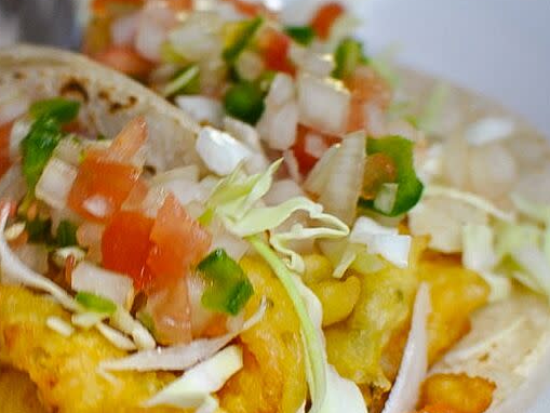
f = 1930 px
the green chili piece @ (44,135) range from camera	14.3 in
the fried fish fillet @ (89,401) distance from lens	13.1 in
the shredded cabbage @ (323,380) distance from viewpoint	13.7 in
point (365,305) depth estimate	14.3 in
point (264,145) range from camera	15.1 in
